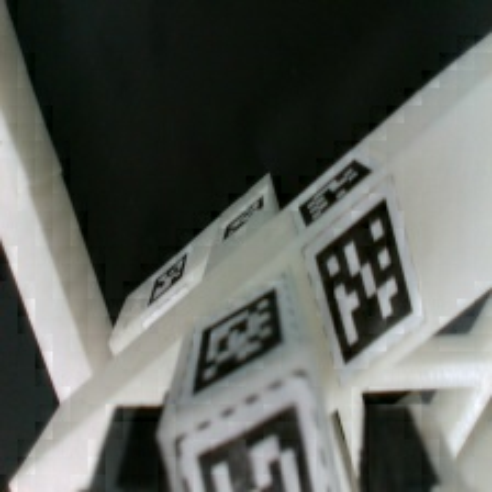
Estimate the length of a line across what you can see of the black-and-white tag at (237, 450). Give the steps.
Physical span ≈ 2.6 cm
Edge pixels: (181, 465), (321, 429)
Apparent span = √((321 - 181)² + (465 - 429)²) = 145 px
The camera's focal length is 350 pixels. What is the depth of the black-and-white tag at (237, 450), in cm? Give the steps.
Distance from the camera = focal length × physical span / apparent span = 350 × 2.6 / 145 = 6.3 cm
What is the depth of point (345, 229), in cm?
9.2
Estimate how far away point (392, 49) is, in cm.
18.1
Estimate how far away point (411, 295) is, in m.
0.094
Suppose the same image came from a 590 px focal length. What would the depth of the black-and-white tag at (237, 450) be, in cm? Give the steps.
Distance from the camera = focal length × physical span / apparent span = 590 × 2.6 / 145 = 10.6 cm
